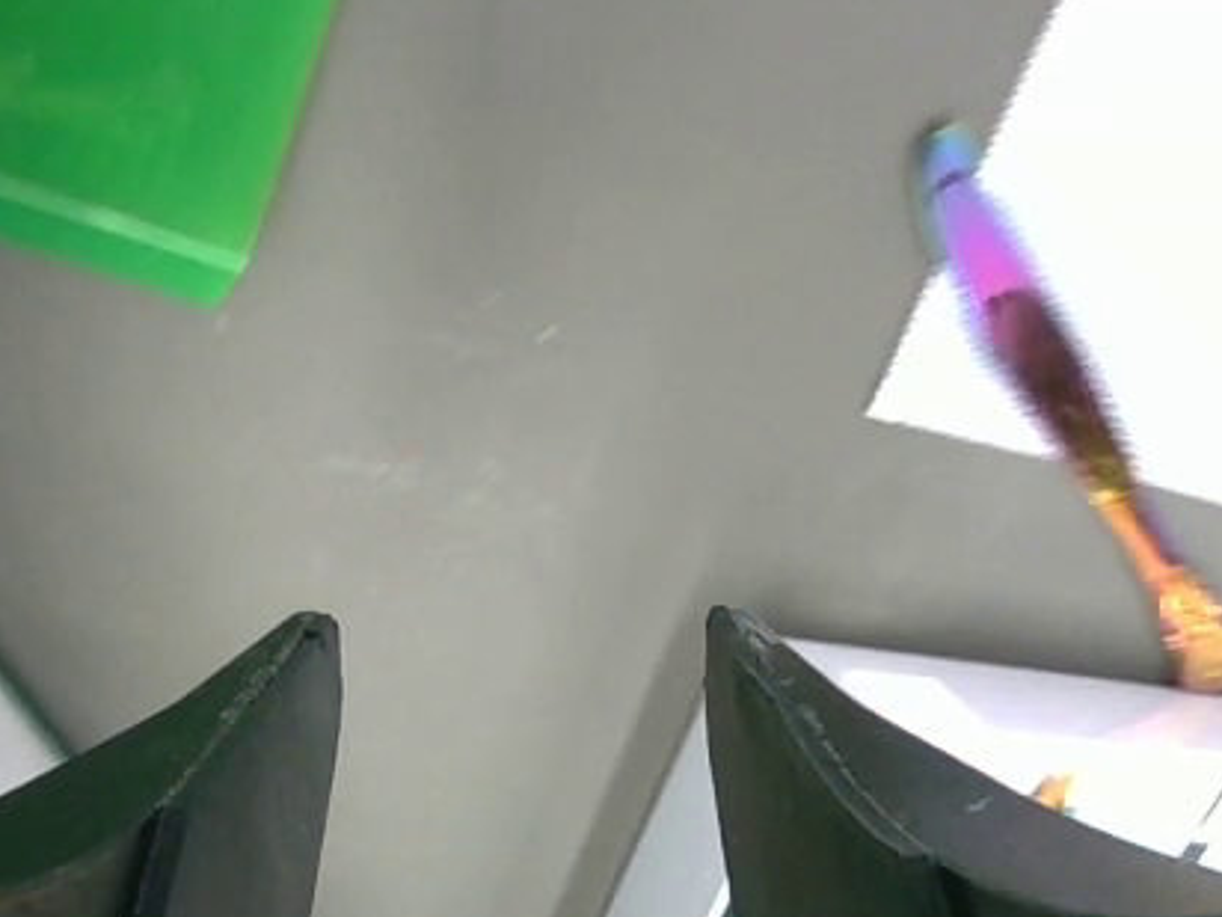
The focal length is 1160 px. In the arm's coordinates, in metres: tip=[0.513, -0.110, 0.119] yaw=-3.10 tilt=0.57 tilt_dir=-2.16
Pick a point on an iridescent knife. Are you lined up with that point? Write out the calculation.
Iridescent knife: pixel (1018, 330)
Spot straight below the gripper: (353, 401)
Error right in the picture ~ 0.161 m
Error up in the picture ~ -0.002 m
Picture right, in the arm's axes = (cos(yaw), sin(yaw)) = (cos(-3.10), sin(-3.10)) = (-0.999, -0.042)
Picture up, in the arm's axes = (-sin(yaw), cos(yaw)) = (0.042, -0.999)
Move = error right * picture right + error up * picture up = 0.161 * (-0.999, -0.042) + (-0.002) * (0.042, -0.999) = (-0.161, -0.005) m
New position = tip + move = (0.513, -0.110) + (-0.161, -0.005) = (0.352, -0.115) m
Length of the move = sqrt((-0.161)**2 + (-0.005)**2) = 0.161 m
Lined up (within 0.02 m)? 0.161 >= 0.02, so no
